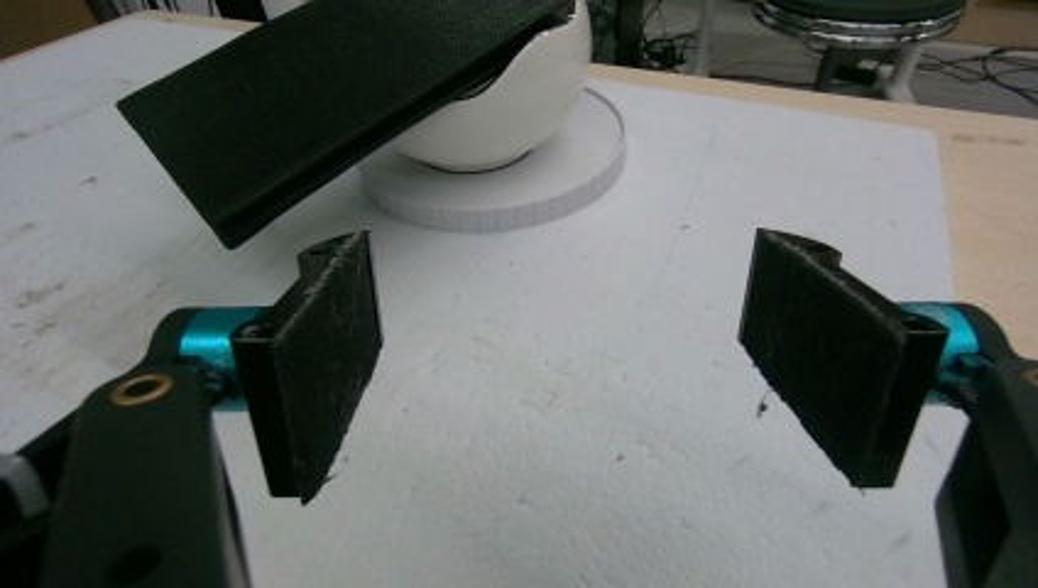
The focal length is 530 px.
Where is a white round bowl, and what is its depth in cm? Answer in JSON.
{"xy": [522, 104], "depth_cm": 25.5}
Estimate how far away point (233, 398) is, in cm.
8.1
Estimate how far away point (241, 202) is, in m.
0.20
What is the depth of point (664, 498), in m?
0.18
